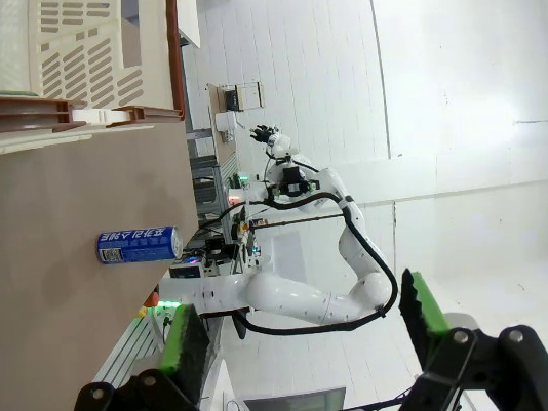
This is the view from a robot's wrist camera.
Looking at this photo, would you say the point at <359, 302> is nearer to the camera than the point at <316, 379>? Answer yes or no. Yes
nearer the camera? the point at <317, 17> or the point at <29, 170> The point at <29, 170>
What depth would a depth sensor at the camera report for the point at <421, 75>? 3.93m
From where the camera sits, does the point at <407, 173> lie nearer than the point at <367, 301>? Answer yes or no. No
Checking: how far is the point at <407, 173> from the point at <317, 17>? 2.12m
